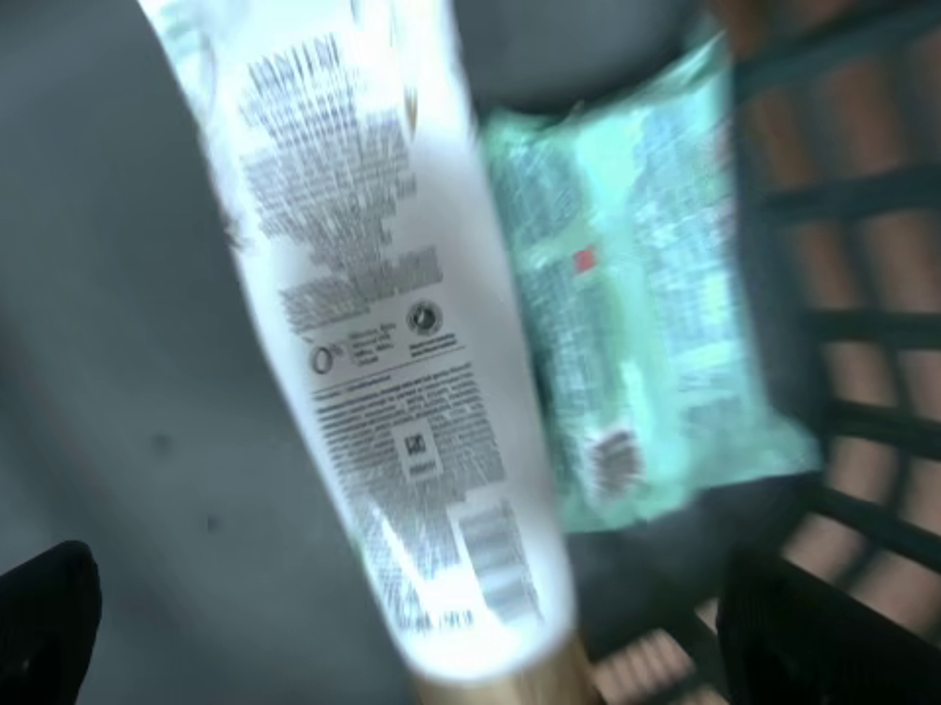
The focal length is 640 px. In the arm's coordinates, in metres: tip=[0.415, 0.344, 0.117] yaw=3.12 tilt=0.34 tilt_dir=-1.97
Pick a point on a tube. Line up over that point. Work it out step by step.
Tube: at (320, 79)
Going straight down, the gripper lands at: (365, 468)
Gap right in the image ≈ -0.010 m
Gap up in the image ≈ 0.087 m
Image right, in the arm's axes = (cos(yaw), sin(yaw)) = (cos(3.12), sin(3.12)) = (-1.000, 0.022)
Image up, in the arm's axes = (-sin(yaw), cos(yaw)) = (-0.022, -1.000)
Move = gap right × image right + gap up × image up = -0.010 × (-1.000, 0.022) + 0.087 × (-0.022, -1.000) = (0.008, -0.087) m
Goal = tip + move = (0.415, 0.344) + (0.008, -0.087) = (0.423, 0.257) m
Distance to move = √(0.008² + (-0.087)²) = 0.087 m
Lined up to begin with (within 0.02 m)? 0.087 ≥ 0.02, so no
